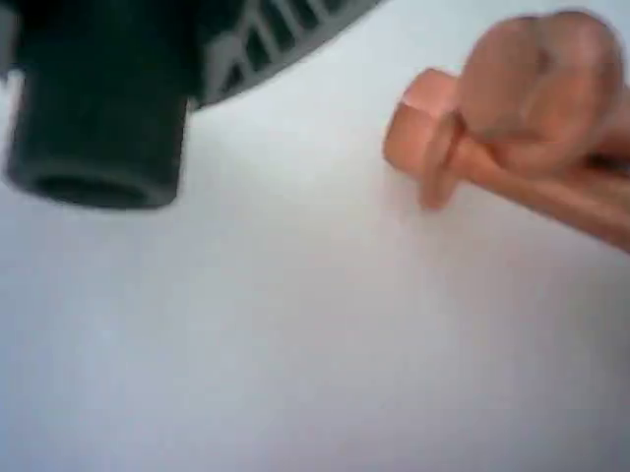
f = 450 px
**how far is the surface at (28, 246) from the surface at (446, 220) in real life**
approximately 5.9 inches

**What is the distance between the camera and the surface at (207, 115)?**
approximately 5.5 inches

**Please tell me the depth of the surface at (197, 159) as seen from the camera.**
approximately 5.7 inches

